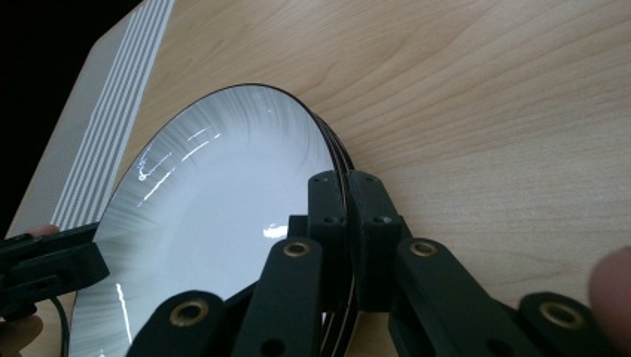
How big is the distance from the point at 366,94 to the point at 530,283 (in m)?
0.12

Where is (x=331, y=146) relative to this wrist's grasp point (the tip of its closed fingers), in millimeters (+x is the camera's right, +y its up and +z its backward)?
(-3, 19, -13)

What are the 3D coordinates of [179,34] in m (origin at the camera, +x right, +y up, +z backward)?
(-0.168, 0.177, -0.398)

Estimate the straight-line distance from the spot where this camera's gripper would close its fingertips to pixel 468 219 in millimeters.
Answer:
57

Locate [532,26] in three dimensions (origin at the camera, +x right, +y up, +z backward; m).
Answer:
(0.098, 0.069, -0.145)

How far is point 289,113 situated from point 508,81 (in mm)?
101

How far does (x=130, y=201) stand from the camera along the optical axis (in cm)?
20.5

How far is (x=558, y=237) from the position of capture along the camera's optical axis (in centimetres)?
11.1

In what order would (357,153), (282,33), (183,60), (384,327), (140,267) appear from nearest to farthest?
1. (384,327)
2. (357,153)
3. (140,267)
4. (282,33)
5. (183,60)

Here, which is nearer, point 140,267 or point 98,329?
point 98,329

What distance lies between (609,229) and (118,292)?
0.772 ft

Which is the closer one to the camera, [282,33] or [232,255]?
[232,255]

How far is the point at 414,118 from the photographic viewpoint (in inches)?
6.40

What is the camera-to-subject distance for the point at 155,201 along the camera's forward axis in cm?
20.9

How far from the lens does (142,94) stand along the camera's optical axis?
1.293 feet

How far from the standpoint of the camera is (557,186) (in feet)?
0.38

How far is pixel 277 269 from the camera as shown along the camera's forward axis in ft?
0.20

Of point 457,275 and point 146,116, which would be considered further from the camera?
point 146,116

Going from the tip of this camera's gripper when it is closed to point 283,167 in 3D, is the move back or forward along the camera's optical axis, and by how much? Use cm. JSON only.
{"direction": "forward", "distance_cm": 5.6}

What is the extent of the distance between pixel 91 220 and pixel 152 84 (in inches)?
6.73

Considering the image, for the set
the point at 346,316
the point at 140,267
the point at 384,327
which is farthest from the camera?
the point at 140,267

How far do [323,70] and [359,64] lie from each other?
0.03m

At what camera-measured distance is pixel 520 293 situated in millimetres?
112

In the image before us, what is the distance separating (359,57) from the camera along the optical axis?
20.1 centimetres

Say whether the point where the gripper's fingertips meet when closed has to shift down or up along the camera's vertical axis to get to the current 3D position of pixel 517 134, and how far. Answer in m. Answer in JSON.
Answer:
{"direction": "up", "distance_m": 0.024}

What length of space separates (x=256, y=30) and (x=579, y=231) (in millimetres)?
274

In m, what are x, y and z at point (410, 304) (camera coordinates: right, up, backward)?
(0.021, -0.028, -0.070)
